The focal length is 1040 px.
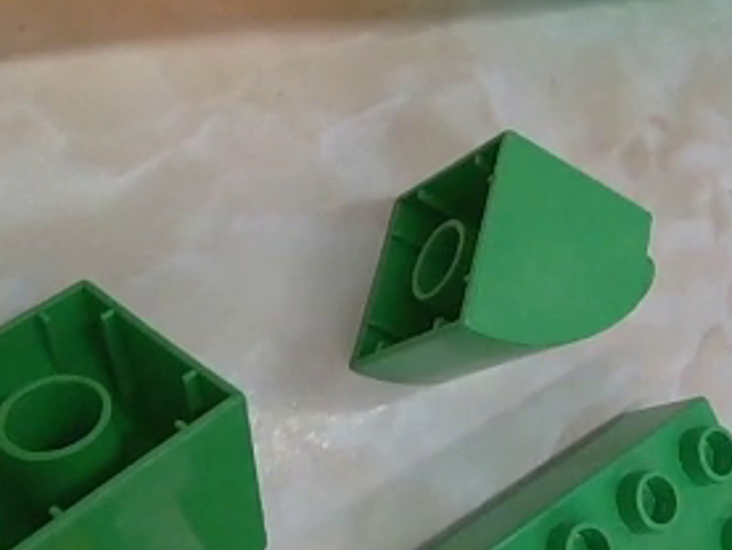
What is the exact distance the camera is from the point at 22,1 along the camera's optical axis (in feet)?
0.498

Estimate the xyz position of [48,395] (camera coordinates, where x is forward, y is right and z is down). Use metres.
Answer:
(0.124, -0.037, 0.014)

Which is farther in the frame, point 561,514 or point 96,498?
point 561,514

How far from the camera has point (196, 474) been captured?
117 millimetres

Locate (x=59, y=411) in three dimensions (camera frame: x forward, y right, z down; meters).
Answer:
(0.124, -0.036, 0.016)

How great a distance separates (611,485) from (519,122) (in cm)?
7.1

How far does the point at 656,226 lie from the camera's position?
204 mm

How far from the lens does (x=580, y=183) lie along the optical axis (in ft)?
0.500

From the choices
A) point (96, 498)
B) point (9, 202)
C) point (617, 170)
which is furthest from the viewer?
point (617, 170)

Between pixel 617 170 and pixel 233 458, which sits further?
pixel 617 170

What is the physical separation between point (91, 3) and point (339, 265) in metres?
0.054

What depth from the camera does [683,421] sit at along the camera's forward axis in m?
0.167

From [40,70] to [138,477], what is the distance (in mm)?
68

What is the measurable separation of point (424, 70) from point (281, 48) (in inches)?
1.09

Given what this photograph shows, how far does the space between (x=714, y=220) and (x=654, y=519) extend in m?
0.078

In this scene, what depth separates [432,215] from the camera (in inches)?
6.67

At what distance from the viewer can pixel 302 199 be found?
0.166 metres

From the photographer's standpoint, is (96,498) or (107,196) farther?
(107,196)

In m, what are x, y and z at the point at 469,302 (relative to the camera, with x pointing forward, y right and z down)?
(0.137, 0.014, 0.004)

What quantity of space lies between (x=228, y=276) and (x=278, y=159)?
2.2cm

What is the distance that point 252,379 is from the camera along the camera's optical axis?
0.504 feet

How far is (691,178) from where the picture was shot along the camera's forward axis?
0.212m

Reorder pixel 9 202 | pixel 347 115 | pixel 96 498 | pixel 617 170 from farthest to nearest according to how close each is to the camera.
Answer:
1. pixel 617 170
2. pixel 347 115
3. pixel 9 202
4. pixel 96 498
